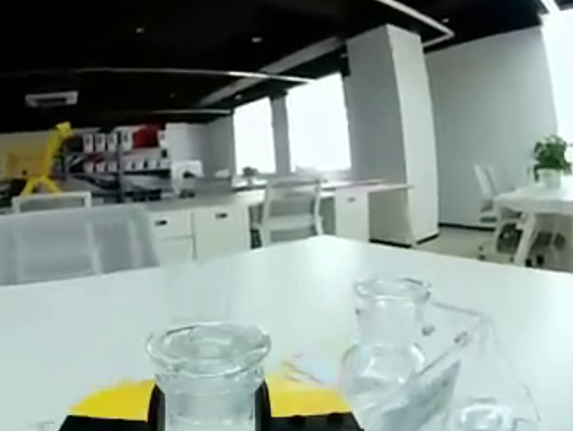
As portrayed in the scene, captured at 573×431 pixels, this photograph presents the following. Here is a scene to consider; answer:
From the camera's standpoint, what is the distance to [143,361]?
1.248 feet

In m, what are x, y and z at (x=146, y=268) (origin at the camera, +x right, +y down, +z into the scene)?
(-0.340, 0.134, 0.865)

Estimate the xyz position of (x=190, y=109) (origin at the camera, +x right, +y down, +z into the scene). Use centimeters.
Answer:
(-135.6, -153.2, 510.3)

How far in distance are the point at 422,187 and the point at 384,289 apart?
14.011 ft

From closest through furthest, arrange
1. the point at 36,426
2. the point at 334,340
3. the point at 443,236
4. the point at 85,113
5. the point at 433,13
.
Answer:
the point at 36,426
the point at 334,340
the point at 433,13
the point at 443,236
the point at 85,113

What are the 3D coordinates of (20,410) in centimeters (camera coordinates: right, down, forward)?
(-23.6, 19.2, 24.7)

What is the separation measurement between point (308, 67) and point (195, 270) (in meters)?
5.009

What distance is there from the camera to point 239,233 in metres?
2.403

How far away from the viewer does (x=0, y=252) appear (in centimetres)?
66.1

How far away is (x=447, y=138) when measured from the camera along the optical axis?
4.840 m

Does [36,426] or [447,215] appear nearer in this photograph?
[36,426]

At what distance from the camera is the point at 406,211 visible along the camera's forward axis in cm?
396.8

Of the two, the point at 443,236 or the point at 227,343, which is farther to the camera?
the point at 443,236

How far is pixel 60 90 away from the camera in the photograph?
4.343 m

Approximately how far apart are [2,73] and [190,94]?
2724 mm

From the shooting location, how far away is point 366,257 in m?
0.834

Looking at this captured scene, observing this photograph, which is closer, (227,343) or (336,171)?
(227,343)

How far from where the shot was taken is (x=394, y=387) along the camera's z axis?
0.149 metres

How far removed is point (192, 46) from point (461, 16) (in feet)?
11.175

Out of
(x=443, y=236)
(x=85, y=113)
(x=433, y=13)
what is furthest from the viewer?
(x=85, y=113)

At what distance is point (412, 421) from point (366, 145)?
4.418 meters

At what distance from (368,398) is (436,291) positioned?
1.602ft

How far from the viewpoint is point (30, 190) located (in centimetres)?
186.1
